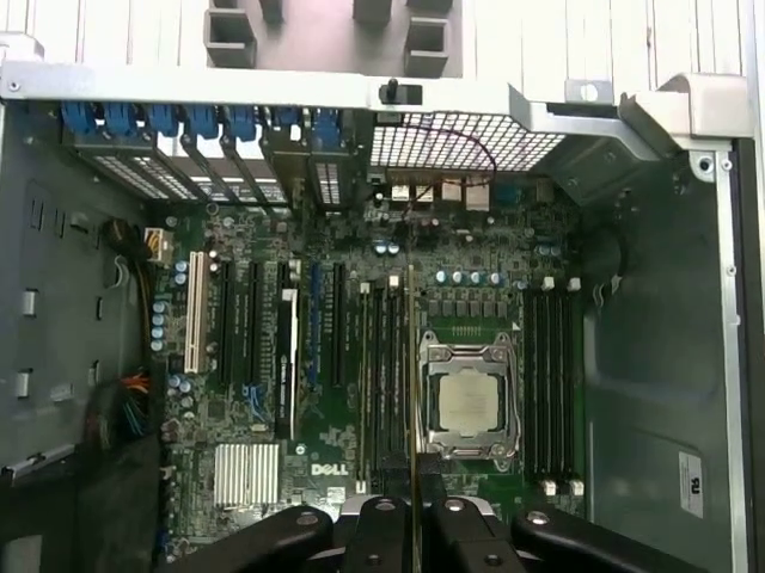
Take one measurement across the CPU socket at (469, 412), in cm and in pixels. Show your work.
Physical size ≈ 8.2 cm
Edge pixels: (468, 345), (471, 459)
Size in the image = √((471 − 468)² + (459 − 345)²) = 114 px
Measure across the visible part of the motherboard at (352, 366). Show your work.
Physical size ≈ 31.0 cm
Edge pixels: (163, 383), (580, 346)
Size in the image = √((580 − 163)² + (383 − 346)²) = 419 px
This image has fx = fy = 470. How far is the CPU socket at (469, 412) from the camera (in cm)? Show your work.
Distance = focal length × physical size ÷ size in the image = 470 × 8.2 ÷ 114 = 33.8 cm
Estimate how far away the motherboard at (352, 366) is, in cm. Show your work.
Distance = focal length × physical size ÷ size in the image = 470 × 31.0 ÷ 419 = 34.8 cm
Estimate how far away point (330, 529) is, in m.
0.11
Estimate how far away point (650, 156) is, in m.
0.23
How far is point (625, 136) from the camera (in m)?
0.23
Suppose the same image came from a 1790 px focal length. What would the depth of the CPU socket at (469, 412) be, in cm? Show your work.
Distance = focal length × physical size ÷ size in the image = 1790 × 8.2 ÷ 114 = 128.8 cm
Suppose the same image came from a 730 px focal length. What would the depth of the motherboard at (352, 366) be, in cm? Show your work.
Distance = focal length × physical size ÷ size in the image = 730 × 31.0 ÷ 419 = 54.0 cm
